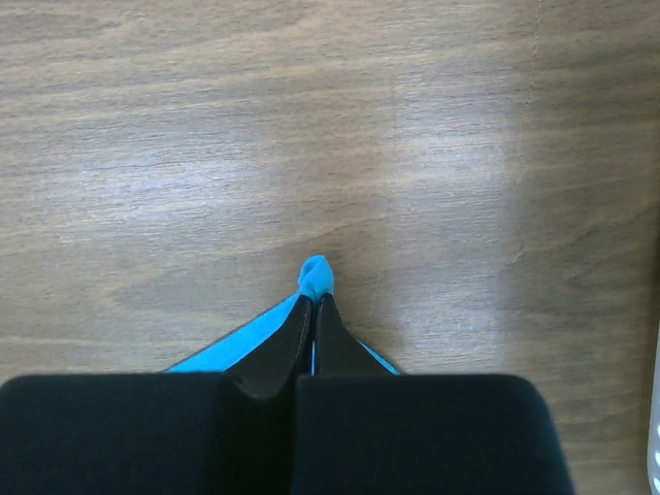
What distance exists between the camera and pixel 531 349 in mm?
156

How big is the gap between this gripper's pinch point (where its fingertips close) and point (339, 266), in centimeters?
1.6

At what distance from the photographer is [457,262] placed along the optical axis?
149 mm

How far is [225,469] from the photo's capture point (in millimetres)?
40

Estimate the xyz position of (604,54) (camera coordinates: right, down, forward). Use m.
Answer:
(0.090, -0.065, 0.133)

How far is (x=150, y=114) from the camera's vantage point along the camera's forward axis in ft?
0.460

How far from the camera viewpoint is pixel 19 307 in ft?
0.516

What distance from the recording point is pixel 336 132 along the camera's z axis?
0.140m

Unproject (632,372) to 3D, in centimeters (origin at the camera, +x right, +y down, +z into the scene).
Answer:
(11.8, 4.8, 15.7)

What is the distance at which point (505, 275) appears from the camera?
150 millimetres

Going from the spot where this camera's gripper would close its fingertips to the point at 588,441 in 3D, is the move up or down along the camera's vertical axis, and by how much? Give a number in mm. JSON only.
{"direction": "down", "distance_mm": 59}

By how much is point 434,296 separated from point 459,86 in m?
0.075

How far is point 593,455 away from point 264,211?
6.56 inches

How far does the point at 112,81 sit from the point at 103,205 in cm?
4.4

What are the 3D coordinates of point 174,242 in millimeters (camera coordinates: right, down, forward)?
(-59, -3, 150)

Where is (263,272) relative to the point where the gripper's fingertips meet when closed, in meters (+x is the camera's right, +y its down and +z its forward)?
(-0.020, -0.011, 0.003)

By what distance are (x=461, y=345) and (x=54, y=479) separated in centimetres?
14.7

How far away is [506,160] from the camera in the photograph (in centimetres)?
14.1

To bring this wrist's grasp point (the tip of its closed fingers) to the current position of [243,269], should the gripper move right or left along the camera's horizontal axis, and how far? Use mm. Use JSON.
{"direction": "left", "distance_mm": 27}

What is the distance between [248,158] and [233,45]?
37 mm

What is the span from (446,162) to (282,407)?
0.115 meters

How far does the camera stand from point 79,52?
13.6 cm
